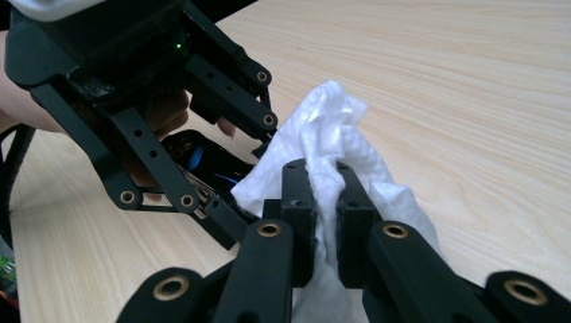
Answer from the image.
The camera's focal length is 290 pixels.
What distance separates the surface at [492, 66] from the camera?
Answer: 10.1 inches.
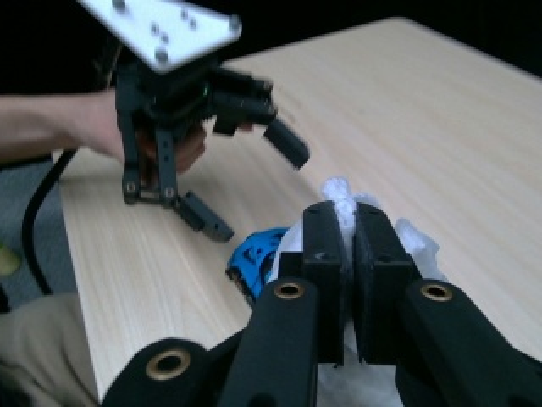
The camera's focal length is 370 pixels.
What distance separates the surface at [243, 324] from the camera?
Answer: 10.6 inches.
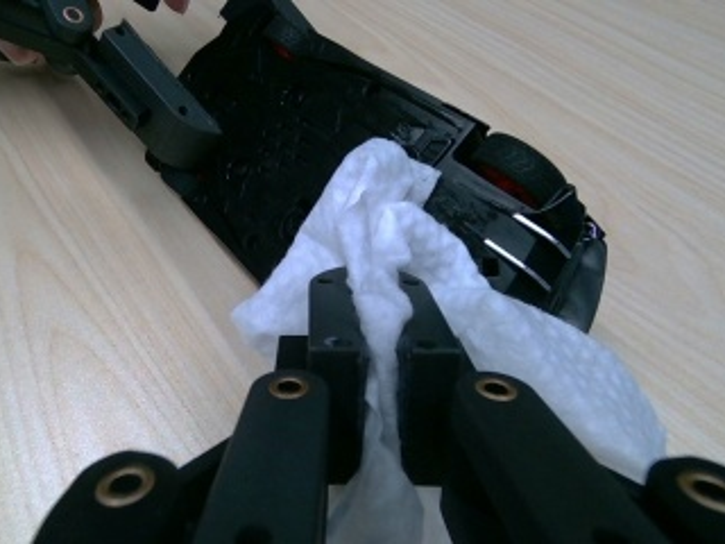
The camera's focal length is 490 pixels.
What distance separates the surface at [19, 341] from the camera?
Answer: 5.5 inches.
